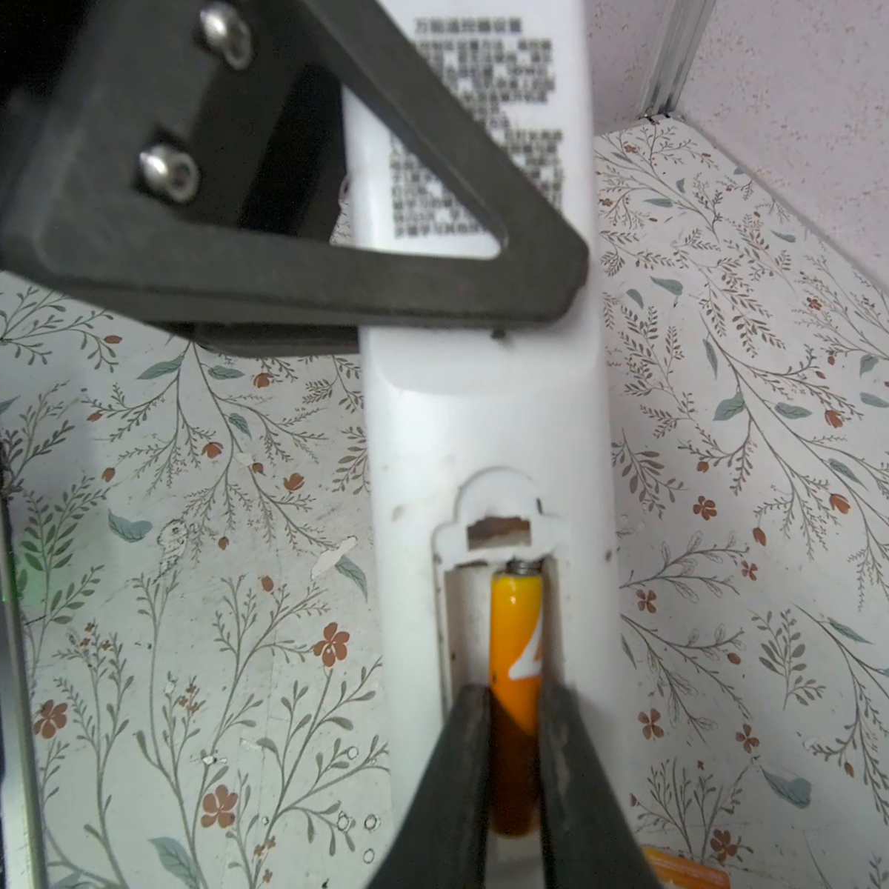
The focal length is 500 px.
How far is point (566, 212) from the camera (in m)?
0.10
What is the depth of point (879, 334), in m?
0.46
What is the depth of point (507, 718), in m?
0.09
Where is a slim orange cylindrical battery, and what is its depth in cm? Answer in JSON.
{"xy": [518, 581], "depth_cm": 8.6}
